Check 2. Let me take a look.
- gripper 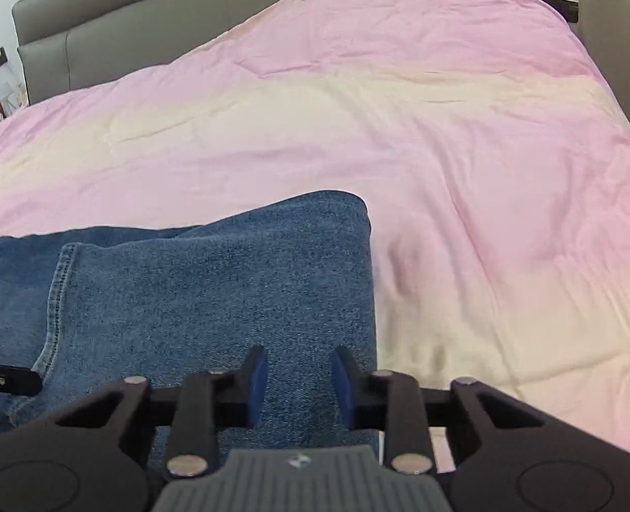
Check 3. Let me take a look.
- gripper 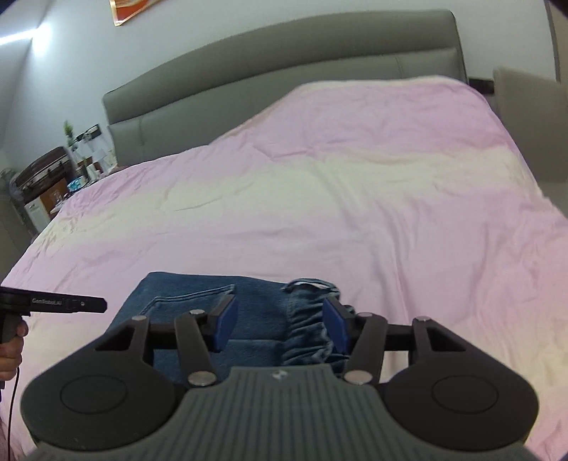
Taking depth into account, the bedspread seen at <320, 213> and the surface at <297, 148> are 0.316 m apart.
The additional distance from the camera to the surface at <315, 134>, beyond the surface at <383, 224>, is 0.310 m.
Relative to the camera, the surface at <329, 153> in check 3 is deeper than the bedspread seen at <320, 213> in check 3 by 0.171 m.
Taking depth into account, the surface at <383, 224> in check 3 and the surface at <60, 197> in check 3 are 2.095 m apart.
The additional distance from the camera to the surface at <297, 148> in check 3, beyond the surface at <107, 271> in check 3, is 0.206 m.
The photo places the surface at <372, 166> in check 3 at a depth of 0.549 m.
